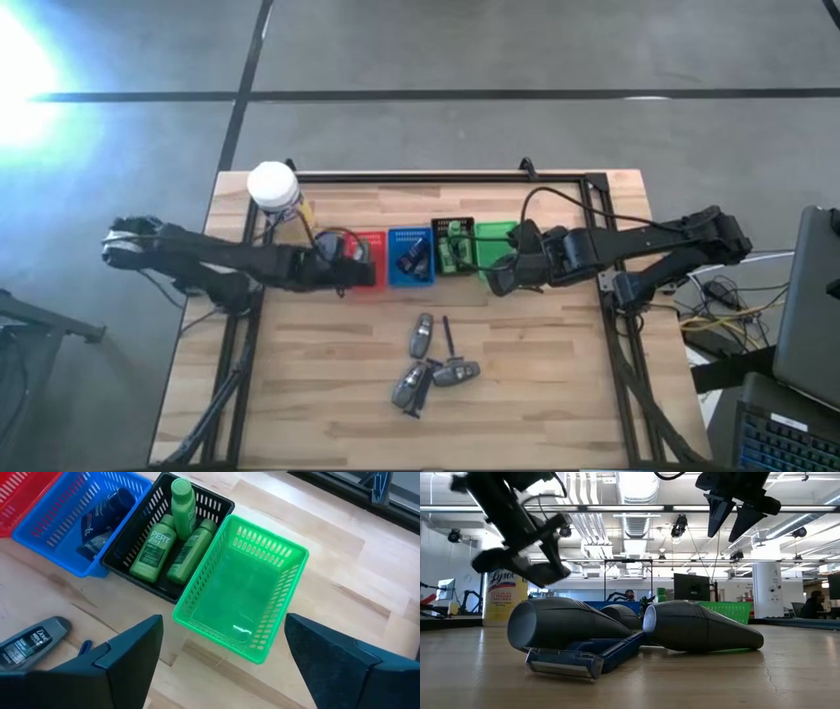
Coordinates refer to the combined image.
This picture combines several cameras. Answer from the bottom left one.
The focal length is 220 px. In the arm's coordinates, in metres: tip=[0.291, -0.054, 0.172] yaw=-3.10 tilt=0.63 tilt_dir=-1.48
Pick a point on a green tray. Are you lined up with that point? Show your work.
Green tray: at (243, 597)
Where the gripper would land if lowered straight down: (223, 639)
Offset right in the picture ≈ 0.031 m
Offset up in the picture ≈ 0.062 m
Picture right, in the arm's axes = (cos(yaw), sin(yaw)) = (cos(-3.10), sin(-3.10)) = (-0.999, -0.042)
Picture up, in the arm's axes = (-sin(yaw), cos(yaw)) = (0.042, -0.999)
Move = offset right × picture right + offset up × picture up = 0.031 × (-0.999, -0.042) + 0.062 × (0.042, -0.999) = (-0.028, -0.063) m
Goal = tip + move = (0.291, -0.054) + (-0.028, -0.063) = (0.263, -0.117) m
Length of the move = √((-0.028)² + (-0.063)²) = 0.069 m
Lined up (within 0.02 m)? 0.069 ≥ 0.02, so no
